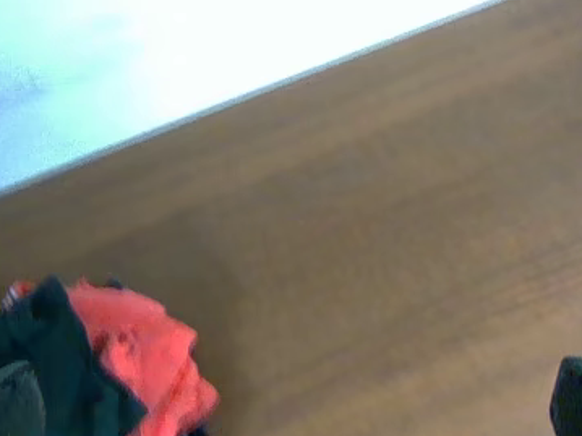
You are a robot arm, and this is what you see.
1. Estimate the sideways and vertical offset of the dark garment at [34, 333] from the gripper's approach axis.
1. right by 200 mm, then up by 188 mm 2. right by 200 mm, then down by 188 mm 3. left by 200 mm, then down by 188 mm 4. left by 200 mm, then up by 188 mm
3
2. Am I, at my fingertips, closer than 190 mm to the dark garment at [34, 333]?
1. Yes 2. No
2
